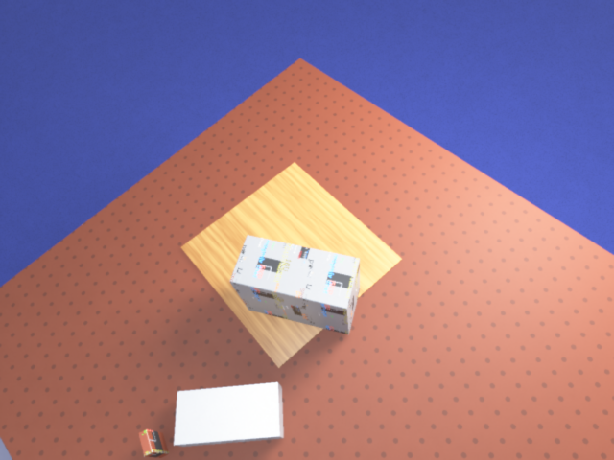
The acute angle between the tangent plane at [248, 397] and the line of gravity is 90 deg.
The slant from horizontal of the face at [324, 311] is 90 deg.
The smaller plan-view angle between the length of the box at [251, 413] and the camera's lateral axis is 4 deg.
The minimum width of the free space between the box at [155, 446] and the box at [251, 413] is 0.021 metres.
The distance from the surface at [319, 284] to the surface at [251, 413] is 0.193 metres.
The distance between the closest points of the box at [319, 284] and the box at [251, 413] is 0.095 metres.
